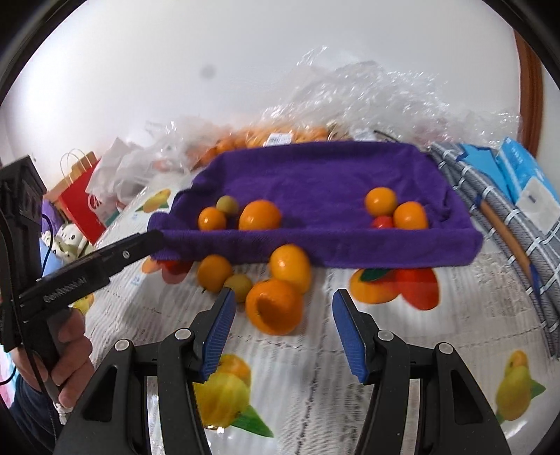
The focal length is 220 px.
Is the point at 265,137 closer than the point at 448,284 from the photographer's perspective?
No

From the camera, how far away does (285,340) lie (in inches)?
5.81

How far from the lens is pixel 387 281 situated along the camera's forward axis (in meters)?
0.167

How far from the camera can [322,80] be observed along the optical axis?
13.87 inches

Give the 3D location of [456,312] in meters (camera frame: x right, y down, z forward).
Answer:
(0.143, 0.061, 0.129)

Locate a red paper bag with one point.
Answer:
(79,203)

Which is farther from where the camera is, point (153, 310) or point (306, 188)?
point (306, 188)

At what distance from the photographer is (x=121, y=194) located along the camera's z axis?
471 mm

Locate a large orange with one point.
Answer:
(275, 308)

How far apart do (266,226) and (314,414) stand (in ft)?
0.515

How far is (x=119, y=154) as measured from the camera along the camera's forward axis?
1.377 ft

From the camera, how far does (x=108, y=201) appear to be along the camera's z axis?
50.4cm

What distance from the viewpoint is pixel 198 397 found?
116mm

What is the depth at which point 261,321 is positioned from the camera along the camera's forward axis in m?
0.137

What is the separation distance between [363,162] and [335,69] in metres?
0.231

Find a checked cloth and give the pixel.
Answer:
(497, 224)

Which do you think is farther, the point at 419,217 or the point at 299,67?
the point at 299,67

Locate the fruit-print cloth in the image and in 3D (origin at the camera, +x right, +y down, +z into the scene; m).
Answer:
(315, 385), at (0.021, 0.098, 0.119)

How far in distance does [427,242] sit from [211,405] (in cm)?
21.0

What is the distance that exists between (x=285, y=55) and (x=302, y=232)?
41.7cm

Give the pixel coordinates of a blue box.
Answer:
(525, 179)

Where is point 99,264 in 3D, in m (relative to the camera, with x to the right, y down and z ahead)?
(-0.112, 0.016, 0.094)
